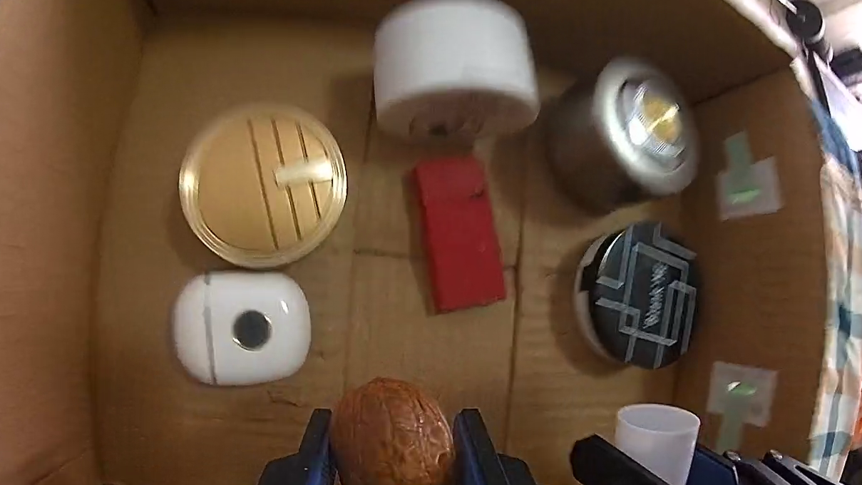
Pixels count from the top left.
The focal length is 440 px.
Which image half, right or left, should the arm drop a lid in so it shares a side with the part of the white case near (241, 329)? -> Left.
To find the white case near (241, 329) in a copy of this photo rotated 180 degrees, should you look on the left or right? -> Right.
Does a band rising from the image's bottom edge touch the white roll near (455, 58) before it touches the brown walnut near (394, 453)? -> No.
